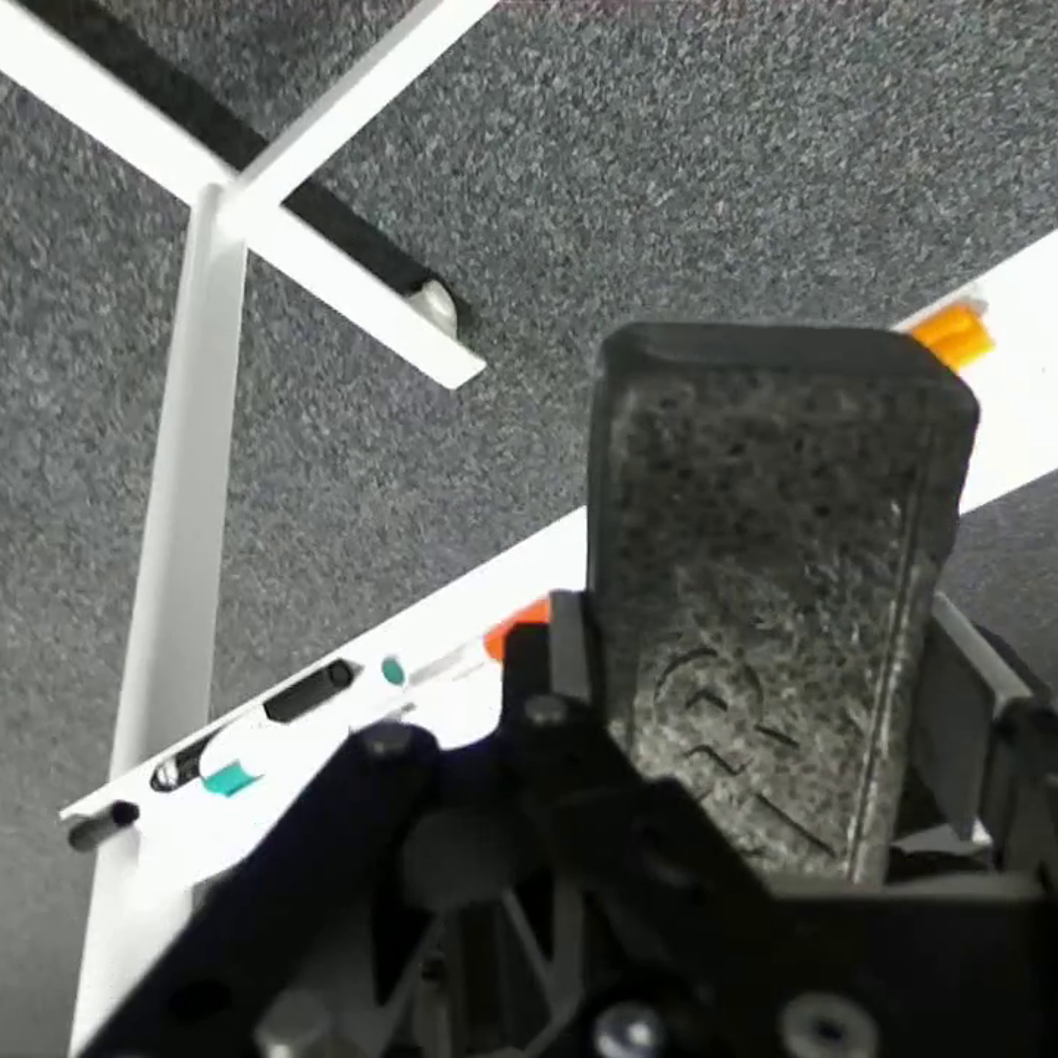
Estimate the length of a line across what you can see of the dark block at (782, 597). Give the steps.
True size ~ 4.9 cm
Edge pixels: (587, 576), (929, 613)
Apparent size = sqrt((929 - 587)**2 + (613 - 576)**2) = 344 px
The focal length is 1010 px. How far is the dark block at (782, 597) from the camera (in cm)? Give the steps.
Depth = focal length * true size / apparent size = 1010 * 4.9 / 344 = 14.4 cm
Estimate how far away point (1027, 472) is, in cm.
37.3
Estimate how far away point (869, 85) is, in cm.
112.2
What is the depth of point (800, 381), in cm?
13.4
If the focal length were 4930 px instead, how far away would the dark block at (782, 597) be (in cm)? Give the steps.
Depth = focal length * true size / apparent size = 4930 * 4.9 / 344 = 70.2 cm
